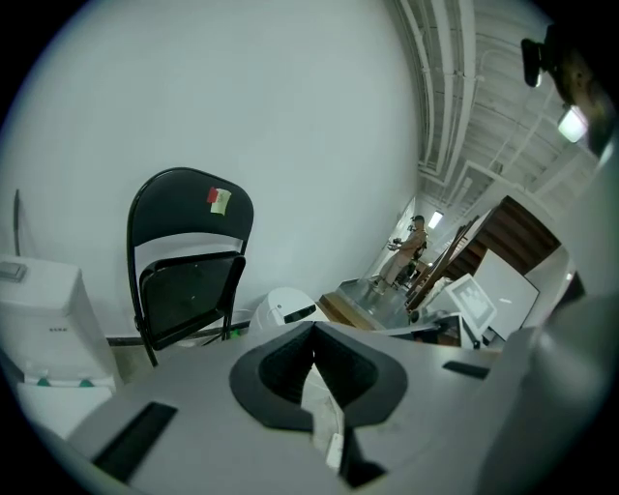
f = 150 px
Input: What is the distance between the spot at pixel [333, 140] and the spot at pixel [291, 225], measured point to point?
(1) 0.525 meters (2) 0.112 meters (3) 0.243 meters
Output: 1
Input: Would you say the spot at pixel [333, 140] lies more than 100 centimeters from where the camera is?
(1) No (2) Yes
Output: 1
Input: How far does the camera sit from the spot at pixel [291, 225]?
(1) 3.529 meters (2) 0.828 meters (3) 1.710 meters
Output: 2
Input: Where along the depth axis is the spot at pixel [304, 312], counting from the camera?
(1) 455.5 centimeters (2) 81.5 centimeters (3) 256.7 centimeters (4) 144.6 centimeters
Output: 2
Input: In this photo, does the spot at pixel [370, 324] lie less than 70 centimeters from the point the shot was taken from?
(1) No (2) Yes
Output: 1
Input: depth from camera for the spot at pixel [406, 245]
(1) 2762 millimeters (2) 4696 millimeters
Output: 1
